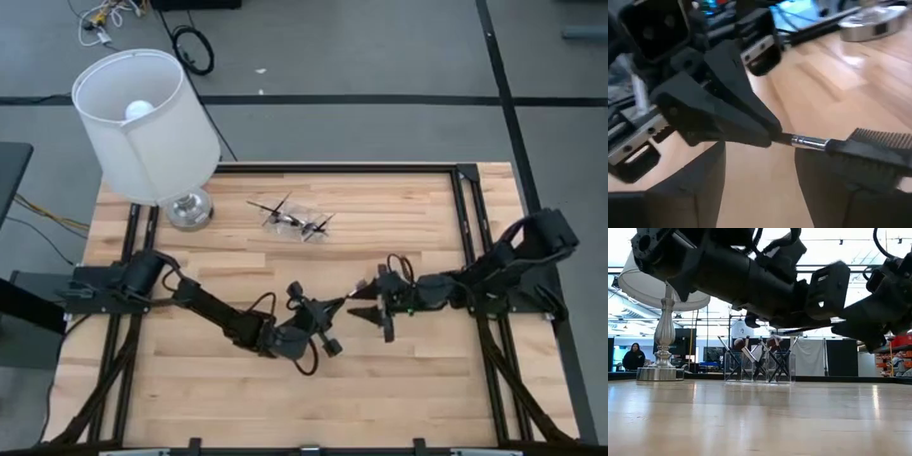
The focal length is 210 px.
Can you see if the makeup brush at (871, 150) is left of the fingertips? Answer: No.
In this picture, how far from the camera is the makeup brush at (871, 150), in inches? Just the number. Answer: 3.7
